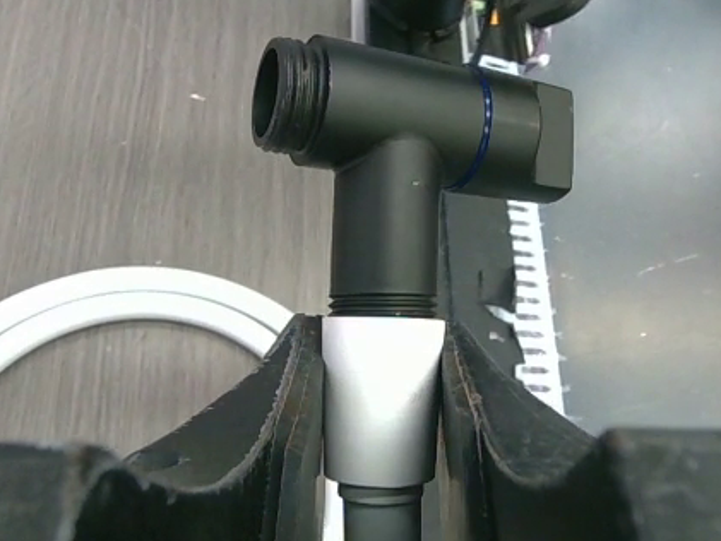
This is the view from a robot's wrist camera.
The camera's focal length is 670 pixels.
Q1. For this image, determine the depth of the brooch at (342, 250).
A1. not in this picture

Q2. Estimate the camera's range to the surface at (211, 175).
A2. 39.4 cm

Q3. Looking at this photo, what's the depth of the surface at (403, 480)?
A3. 11.7 cm

